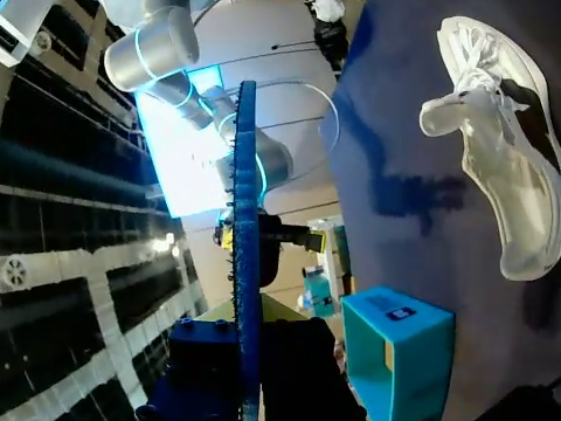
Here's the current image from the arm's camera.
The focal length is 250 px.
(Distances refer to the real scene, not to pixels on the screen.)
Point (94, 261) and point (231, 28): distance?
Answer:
approximately 442.7 centimetres
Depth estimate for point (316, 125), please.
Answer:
approximately 219.6 centimetres
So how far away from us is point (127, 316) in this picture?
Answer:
approximately 407.5 centimetres
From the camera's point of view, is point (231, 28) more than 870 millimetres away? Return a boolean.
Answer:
true
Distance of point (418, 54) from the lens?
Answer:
approximately 30.5 centimetres
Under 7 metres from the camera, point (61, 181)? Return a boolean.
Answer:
true
